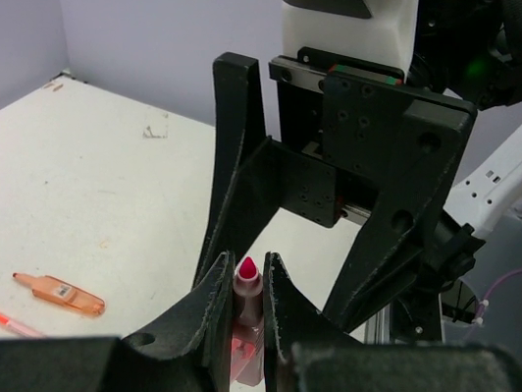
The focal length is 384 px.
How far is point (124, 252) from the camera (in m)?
0.518
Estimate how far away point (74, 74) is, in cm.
86.5
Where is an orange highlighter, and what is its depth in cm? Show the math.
Pixel: (59, 293)
Opposite edges: (13, 276), (104, 308)
Apparent span = √((104 - 13)² + (308 - 276)²) = 96 px
Actual span ≈ 11.7 cm
Distance from the camera = focal length · actual span / apparent span = 384 · 11.7 / 96 = 46.8 cm
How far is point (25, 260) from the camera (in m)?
0.477
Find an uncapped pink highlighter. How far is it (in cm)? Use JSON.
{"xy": [247, 298], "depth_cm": 12.3}
